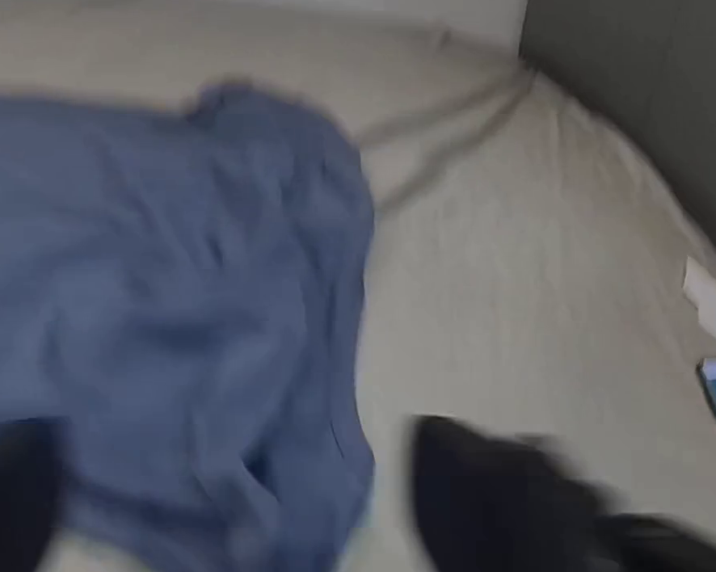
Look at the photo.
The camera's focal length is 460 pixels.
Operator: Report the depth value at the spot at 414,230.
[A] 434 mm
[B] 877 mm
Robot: A
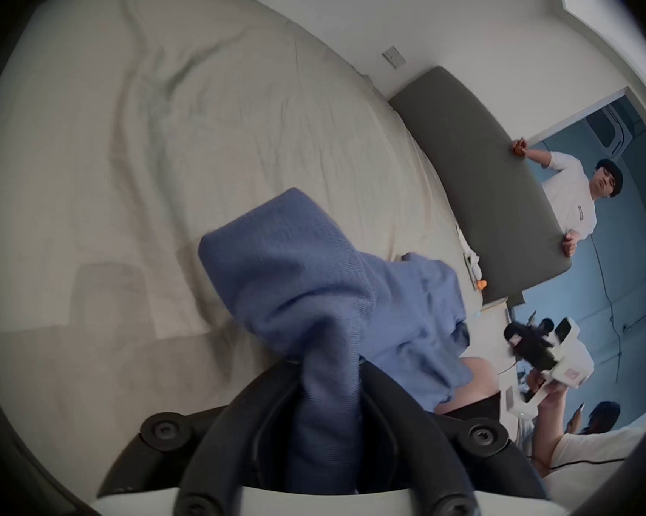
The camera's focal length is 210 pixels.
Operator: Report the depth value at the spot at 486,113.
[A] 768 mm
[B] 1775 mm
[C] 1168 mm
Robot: A
